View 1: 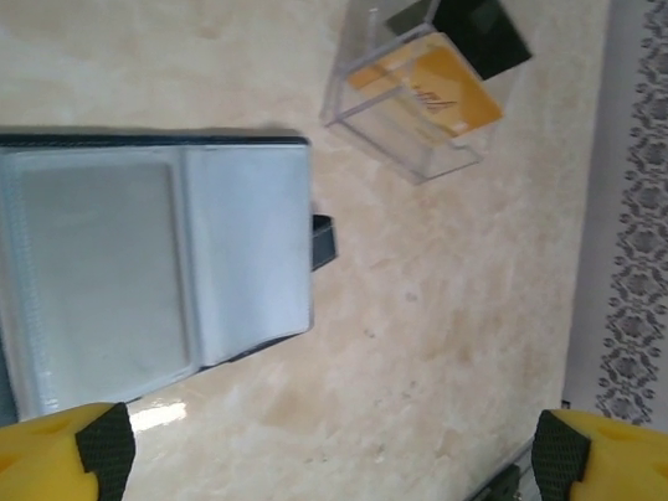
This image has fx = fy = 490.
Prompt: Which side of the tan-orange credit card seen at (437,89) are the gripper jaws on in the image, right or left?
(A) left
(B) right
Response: (A) left

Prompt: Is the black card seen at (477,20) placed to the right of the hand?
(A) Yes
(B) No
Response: (A) Yes

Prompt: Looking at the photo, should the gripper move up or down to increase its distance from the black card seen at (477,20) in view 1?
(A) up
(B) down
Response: (B) down

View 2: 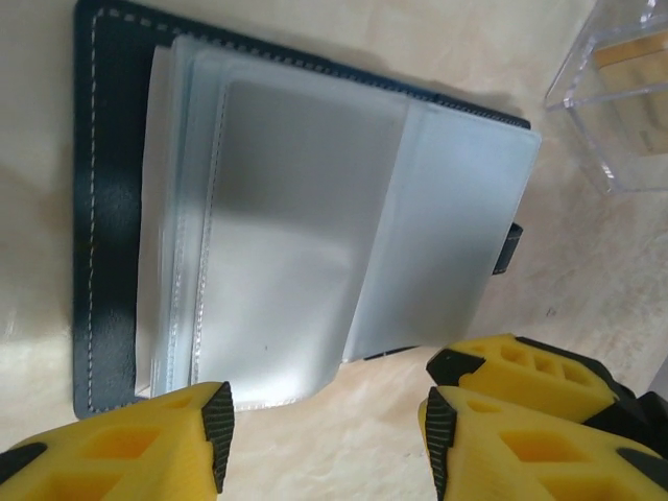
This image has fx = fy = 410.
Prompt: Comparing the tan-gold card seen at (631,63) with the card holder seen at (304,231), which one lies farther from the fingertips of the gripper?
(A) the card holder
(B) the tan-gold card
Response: (B) the tan-gold card

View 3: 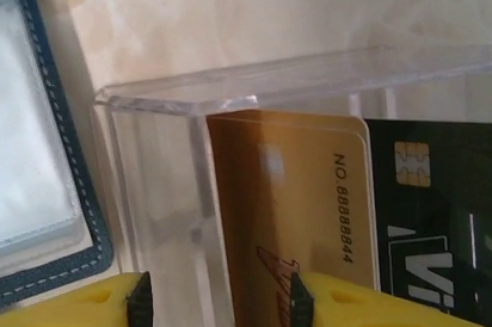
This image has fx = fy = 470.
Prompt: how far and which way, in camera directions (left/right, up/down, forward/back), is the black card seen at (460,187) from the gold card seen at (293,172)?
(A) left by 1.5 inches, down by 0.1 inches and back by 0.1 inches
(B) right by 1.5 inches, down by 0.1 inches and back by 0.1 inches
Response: (B) right by 1.5 inches, down by 0.1 inches and back by 0.1 inches

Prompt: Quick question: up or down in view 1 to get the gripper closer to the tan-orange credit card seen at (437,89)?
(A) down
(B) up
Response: (B) up

